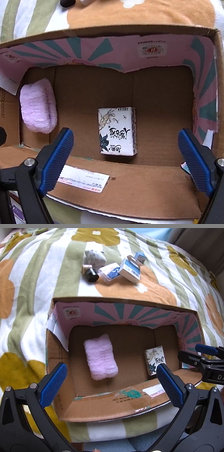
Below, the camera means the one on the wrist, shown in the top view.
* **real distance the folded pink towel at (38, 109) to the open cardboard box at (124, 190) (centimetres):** 16.5
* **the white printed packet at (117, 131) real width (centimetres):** 4.9
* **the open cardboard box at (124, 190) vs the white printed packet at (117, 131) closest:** open cardboard box
